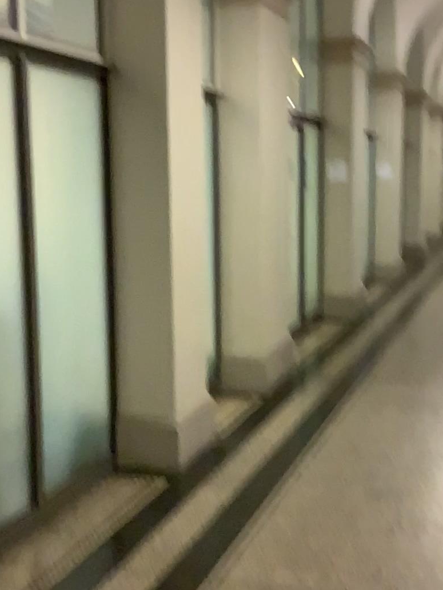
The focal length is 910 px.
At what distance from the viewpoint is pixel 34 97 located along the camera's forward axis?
4.12m

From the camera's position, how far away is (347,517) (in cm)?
443

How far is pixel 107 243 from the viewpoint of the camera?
193 inches

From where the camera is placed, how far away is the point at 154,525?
4424 millimetres

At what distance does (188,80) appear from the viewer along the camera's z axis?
4.95 metres

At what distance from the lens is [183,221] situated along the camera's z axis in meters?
5.00

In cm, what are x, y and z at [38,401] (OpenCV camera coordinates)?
(-84, 49, 426)

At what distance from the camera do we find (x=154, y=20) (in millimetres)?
4764

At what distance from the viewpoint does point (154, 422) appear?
5.05 metres

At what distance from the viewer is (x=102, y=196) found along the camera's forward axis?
486 cm

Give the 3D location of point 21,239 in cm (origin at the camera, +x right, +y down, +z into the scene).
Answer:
(-87, -25, 406)

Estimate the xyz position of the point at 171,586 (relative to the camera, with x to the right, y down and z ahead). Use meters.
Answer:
(-0.20, 1.19, 3.76)
